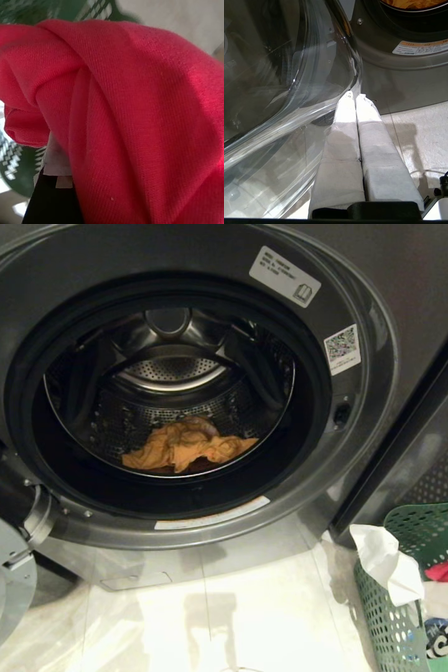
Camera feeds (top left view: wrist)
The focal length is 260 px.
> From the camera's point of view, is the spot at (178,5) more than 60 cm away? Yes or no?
yes
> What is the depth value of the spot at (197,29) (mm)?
Maybe 858 mm.
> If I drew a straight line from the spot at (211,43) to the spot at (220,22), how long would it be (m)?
Roughly 0.070 m.
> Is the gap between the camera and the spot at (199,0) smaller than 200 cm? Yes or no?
yes
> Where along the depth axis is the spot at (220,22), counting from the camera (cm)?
The camera is 87.7 cm from the spot at (220,22).
